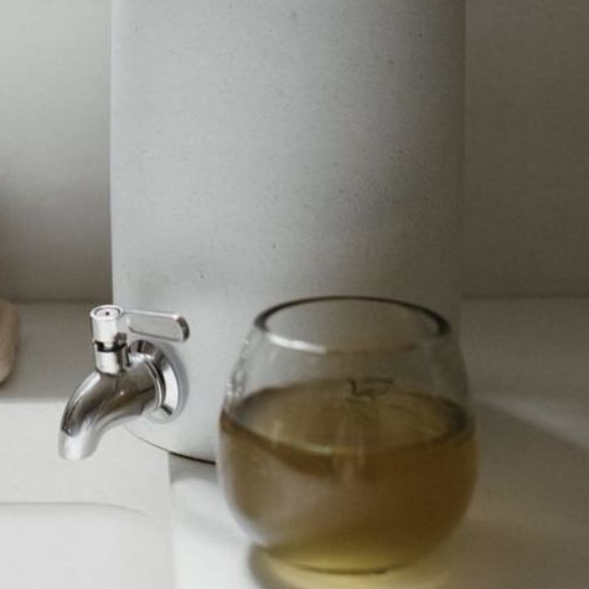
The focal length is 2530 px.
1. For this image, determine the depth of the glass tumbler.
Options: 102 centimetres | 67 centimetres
102 centimetres
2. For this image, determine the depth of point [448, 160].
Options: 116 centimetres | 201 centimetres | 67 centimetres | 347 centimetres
116 centimetres
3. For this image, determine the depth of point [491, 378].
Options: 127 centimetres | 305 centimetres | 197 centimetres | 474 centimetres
127 centimetres
